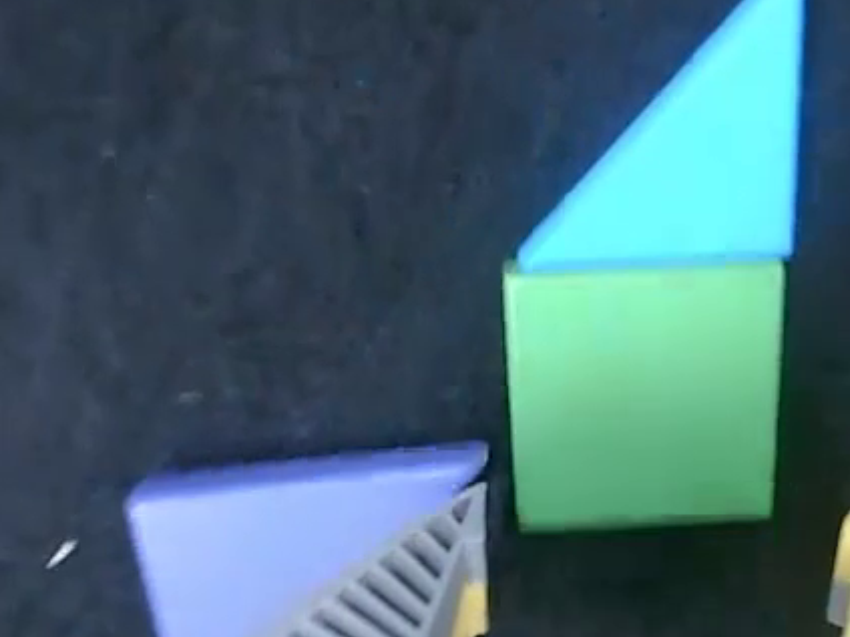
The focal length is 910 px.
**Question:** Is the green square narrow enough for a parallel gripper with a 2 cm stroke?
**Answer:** no

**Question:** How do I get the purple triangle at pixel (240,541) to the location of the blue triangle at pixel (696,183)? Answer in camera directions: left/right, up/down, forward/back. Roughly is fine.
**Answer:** 6 cm right; 4 cm up; 1 cm back

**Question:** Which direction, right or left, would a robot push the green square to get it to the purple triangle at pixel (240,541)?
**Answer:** left

